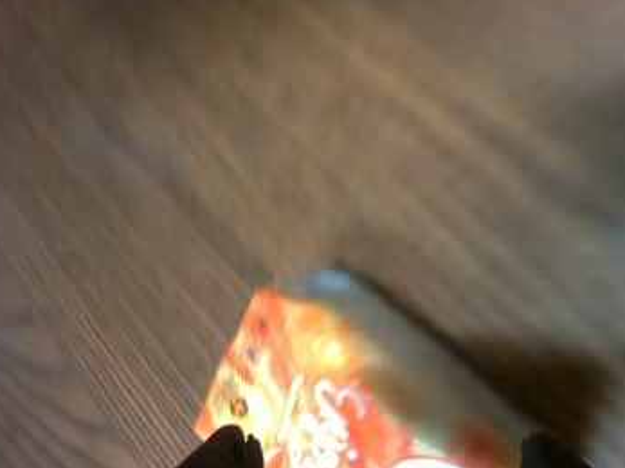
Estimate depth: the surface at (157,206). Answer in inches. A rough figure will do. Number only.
8
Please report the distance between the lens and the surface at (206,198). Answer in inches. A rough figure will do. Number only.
7
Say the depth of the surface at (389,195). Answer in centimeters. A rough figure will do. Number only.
14
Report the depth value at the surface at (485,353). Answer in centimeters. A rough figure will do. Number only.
13
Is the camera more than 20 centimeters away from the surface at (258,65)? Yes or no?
No.
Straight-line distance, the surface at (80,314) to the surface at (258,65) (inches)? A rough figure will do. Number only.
5
